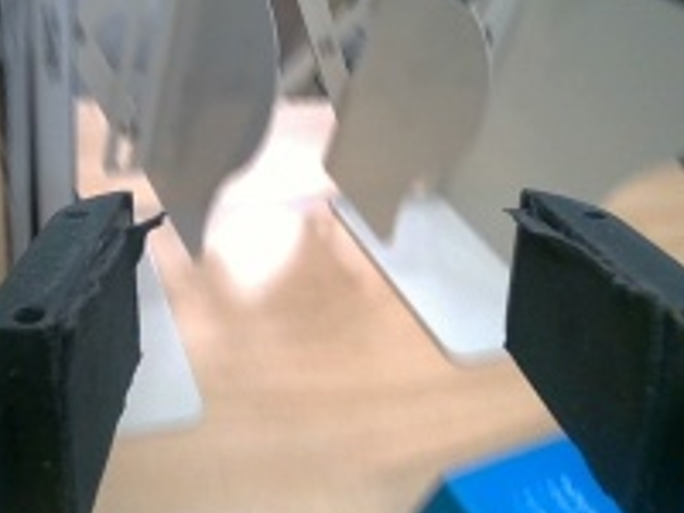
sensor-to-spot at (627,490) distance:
3.2 in.
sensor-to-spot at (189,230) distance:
13.6 in.
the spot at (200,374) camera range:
12.6 in.
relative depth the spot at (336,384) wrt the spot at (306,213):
-3.7 in.
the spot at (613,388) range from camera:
3.3 in.
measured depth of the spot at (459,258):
17.7 in.
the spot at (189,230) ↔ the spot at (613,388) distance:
11.1 in.
